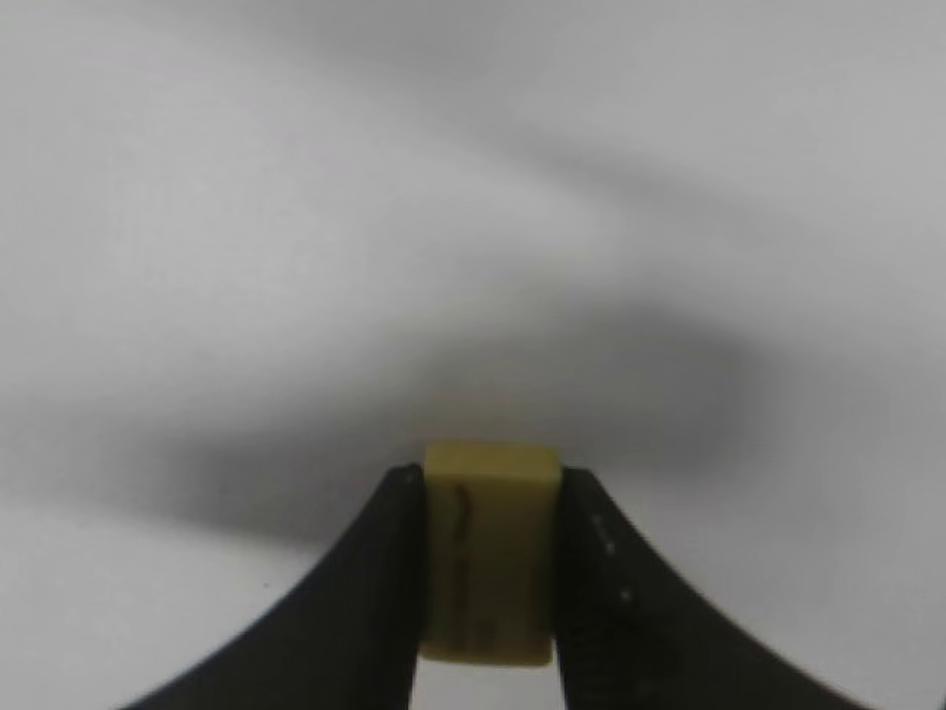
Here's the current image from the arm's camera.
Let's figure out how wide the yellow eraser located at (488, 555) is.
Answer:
2cm
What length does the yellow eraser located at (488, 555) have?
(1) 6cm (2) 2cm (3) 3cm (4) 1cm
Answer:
(3) 3cm
